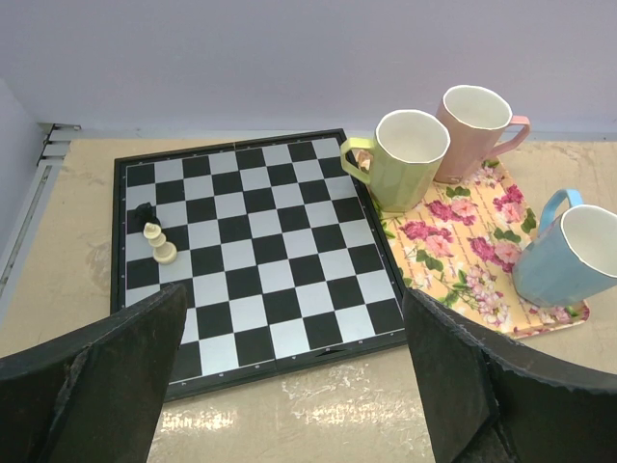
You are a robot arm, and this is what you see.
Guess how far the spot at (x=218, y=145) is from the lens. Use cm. 51.8 centimetres
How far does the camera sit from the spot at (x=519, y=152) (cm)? 57.7 centimetres
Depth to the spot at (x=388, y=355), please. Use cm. 40.4 centimetres
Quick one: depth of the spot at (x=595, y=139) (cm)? 60.9 centimetres
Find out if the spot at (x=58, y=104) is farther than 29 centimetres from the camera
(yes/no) yes
